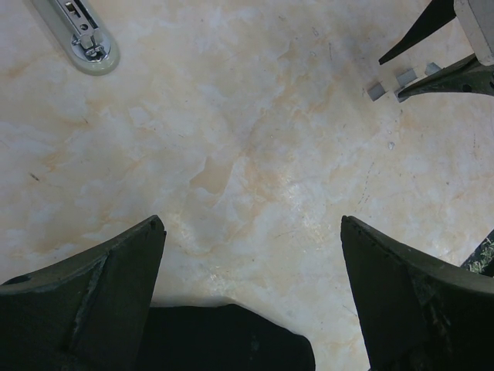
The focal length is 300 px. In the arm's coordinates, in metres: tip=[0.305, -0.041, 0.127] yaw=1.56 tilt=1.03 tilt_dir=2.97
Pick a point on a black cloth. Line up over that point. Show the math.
Black cloth: pixel (227, 338)
Spot straight below the gripper: (219, 226)
Error right in the image ≈ 0.006 m
Error up in the image ≈ -0.089 m
Image right, in the arm's axes = (cos(yaw), sin(yaw)) = (cos(1.56), sin(1.56)) = (0.011, 1.000)
Image up, in the arm's axes = (-sin(yaw), cos(yaw)) = (-1.000, 0.011)
Move = error right × image right + error up × image up = 0.006 × (0.011, 1.000) + (-0.089) × (-1.000, 0.011) = (0.089, 0.005) m
New position = tip + move = (0.305, -0.041) + (0.089, 0.005) = (0.394, -0.036) m
Length of the move = √(0.089² + 0.005²) = 0.089 m
Lined up before moving (within 0.02 m)? 0.089 ≥ 0.02, so no
